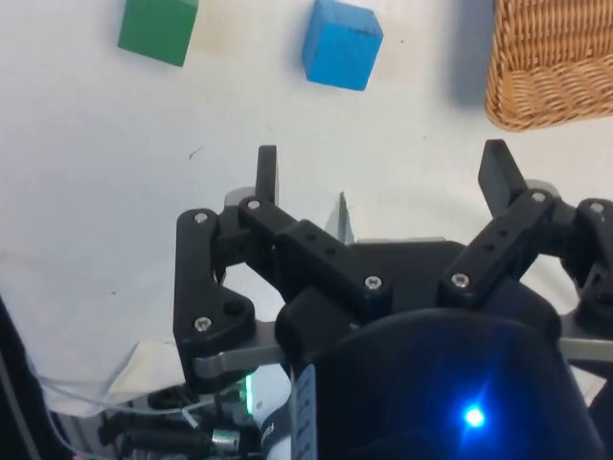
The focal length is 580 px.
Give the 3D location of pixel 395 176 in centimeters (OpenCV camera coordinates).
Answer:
(9.0, -6.6, 60.1)

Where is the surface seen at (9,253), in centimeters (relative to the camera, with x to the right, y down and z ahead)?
(-31.7, 1.4, 62.3)

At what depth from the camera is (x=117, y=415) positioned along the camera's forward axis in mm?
837

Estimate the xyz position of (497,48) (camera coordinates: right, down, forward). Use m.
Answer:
(0.145, -0.147, 0.451)

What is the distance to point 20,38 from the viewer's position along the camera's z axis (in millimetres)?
477

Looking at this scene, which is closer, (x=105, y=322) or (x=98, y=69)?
(x=98, y=69)

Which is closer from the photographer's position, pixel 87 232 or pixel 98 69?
pixel 98 69

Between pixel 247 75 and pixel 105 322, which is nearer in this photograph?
pixel 247 75

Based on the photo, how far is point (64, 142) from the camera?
21.33 inches

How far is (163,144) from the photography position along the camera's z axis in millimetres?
553

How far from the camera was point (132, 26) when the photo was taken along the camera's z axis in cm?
42.9

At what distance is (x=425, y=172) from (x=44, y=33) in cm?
37.0

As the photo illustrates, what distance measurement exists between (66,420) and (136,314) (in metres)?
0.259

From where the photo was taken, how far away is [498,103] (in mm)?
480

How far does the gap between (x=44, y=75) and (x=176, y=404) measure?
0.503m

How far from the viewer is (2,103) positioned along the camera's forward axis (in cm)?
51.2

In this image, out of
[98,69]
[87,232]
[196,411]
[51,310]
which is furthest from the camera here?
[196,411]

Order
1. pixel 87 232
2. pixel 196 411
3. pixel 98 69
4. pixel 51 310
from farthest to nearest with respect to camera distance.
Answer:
pixel 196 411 → pixel 51 310 → pixel 87 232 → pixel 98 69

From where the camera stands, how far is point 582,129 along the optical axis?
1.917 feet

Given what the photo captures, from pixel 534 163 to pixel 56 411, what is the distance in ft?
2.294

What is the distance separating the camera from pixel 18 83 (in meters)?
0.501

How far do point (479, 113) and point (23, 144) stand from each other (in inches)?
16.81

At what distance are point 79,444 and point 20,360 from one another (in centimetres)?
21.6
